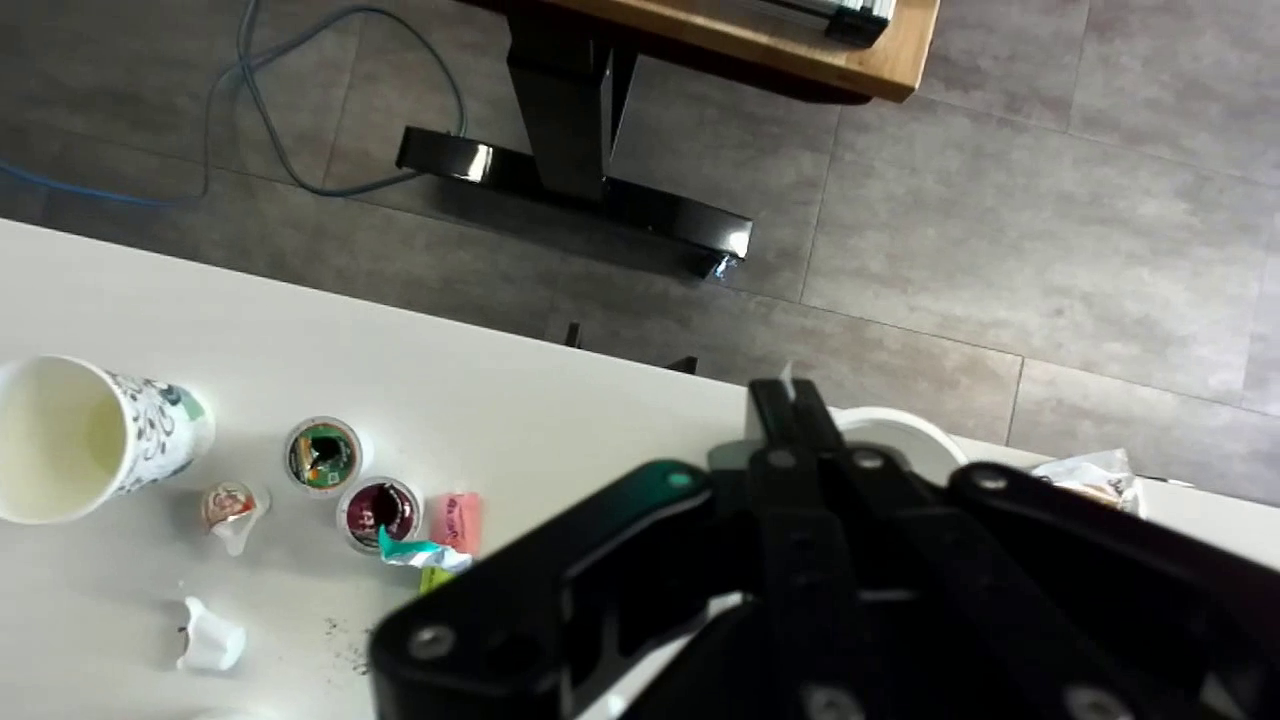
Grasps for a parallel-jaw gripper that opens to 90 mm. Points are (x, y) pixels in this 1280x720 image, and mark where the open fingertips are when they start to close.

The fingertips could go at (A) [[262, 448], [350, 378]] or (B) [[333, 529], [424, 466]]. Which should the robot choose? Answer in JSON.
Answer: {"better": "B", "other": "slips"}

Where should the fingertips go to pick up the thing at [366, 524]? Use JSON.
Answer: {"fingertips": [[333, 534], [419, 459]]}

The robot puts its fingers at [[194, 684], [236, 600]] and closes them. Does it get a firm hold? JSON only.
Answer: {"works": true}

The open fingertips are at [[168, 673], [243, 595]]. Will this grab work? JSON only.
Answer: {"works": true}

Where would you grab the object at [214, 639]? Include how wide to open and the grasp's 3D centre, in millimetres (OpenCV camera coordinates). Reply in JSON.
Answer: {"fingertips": [[177, 671], [237, 602]], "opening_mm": 56, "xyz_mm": [-286, 180, 481]}

